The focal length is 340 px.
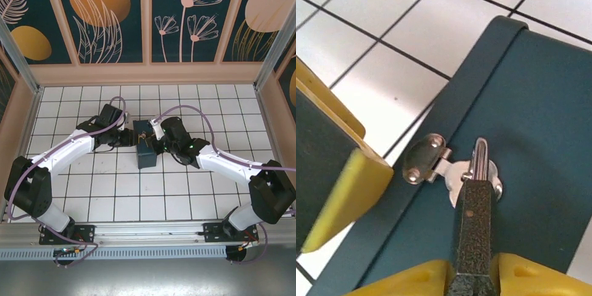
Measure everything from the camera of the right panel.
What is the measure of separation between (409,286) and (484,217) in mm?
25

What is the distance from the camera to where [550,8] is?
324 millimetres

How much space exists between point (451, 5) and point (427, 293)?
33.6 cm

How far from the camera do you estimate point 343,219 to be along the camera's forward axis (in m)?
0.103

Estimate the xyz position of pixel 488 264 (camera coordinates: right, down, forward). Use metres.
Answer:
(0.010, 0.026, 0.073)

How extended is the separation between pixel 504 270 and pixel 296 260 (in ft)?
0.767

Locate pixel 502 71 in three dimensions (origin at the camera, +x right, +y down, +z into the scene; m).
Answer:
(0.025, -0.033, 0.145)

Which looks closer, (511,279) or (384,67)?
(511,279)

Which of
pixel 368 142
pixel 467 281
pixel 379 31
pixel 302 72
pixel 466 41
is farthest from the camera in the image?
pixel 379 31

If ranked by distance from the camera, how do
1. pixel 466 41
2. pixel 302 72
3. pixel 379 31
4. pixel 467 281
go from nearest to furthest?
pixel 467 281 → pixel 302 72 → pixel 466 41 → pixel 379 31

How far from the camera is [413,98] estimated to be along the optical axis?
12.21 inches

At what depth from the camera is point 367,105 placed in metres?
0.317

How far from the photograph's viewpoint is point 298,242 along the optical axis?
0.095m

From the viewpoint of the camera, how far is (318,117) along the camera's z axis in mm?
83

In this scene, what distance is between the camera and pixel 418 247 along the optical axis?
0.123 metres

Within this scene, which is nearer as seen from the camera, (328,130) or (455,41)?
(328,130)

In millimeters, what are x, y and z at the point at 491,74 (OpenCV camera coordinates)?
(21, -32, 145)

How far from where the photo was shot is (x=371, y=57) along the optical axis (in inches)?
13.53

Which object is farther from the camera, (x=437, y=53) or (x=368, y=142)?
(x=437, y=53)

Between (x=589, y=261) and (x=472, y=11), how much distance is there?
259mm

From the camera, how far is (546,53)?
0.474ft

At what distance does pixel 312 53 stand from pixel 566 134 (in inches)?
12.48

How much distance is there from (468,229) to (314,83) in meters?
0.096
